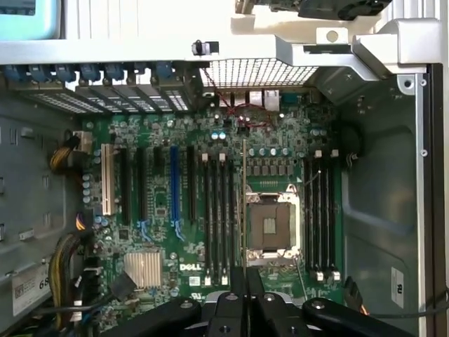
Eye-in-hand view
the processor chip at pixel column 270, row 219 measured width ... 50 mm
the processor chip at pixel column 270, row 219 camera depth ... 348 mm
